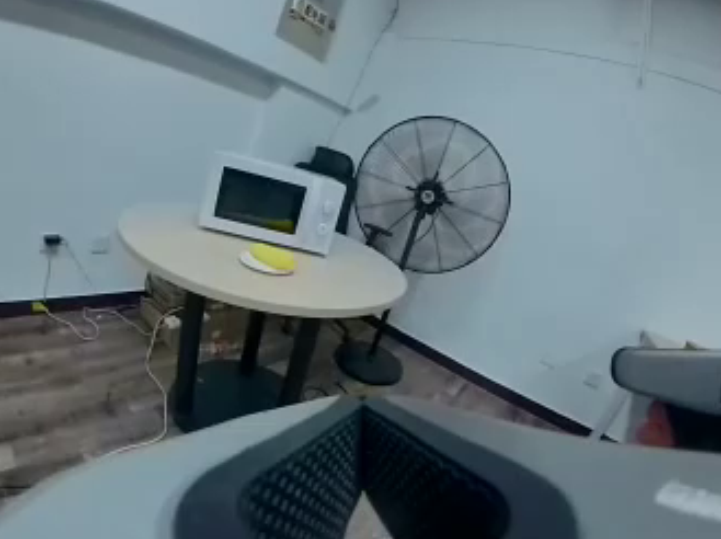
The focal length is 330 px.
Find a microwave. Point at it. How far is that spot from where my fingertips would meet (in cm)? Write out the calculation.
Where the fingertips would meet: pixel (376, 390), depth ≈ 11.0 cm
Microwave: pixel (285, 207), depth ≈ 105.0 cm
Ahead = object depth − fingertip depth = 105.0 − 11.0 = 94.0 cm
Right of the fingertips ≈ -22.7 cm
Down from the fingertips ≈ -15.6 cm
Total distance = √(ahead² + right² + down²) = √(94.0² + (-22.7)² + (-15.6)²) = 98.0 cm
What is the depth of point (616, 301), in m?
1.521
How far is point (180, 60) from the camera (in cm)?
146.4
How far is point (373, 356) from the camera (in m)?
1.891
